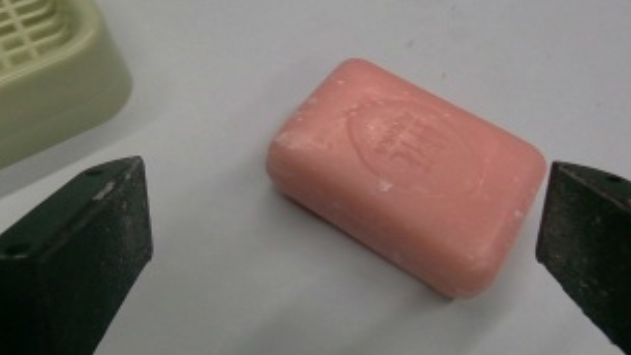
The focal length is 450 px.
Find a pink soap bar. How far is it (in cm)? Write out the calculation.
Location: (405, 173)
Edges: (304, 104), (516, 239)
Size in the image = √((516 - 304)² + (239 - 104)²) = 251 px
Actual size ≈ 7.3 cm
Distance from the camera = focal length × actual size / size in the image = 450 × 7.3 / 251 = 13.1 cm
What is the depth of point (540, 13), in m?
0.222
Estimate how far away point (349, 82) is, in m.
0.147
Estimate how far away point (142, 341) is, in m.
0.129
